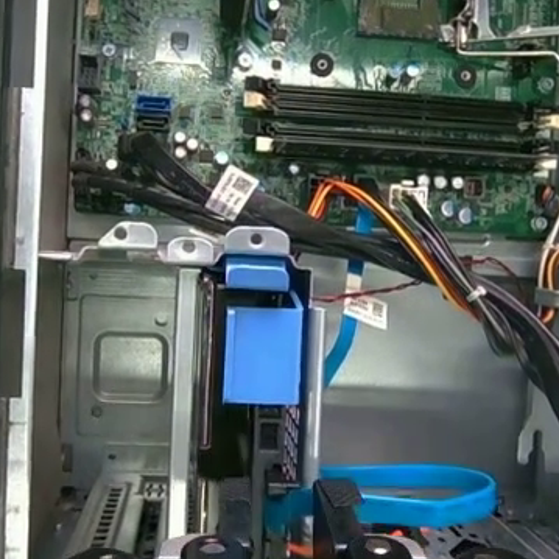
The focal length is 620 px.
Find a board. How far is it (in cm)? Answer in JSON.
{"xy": [158, 39], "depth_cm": 30.4}
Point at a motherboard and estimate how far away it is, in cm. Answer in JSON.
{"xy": [268, 27], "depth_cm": 30.8}
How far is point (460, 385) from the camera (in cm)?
34.0
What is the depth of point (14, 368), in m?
0.153
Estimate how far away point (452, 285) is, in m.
0.261
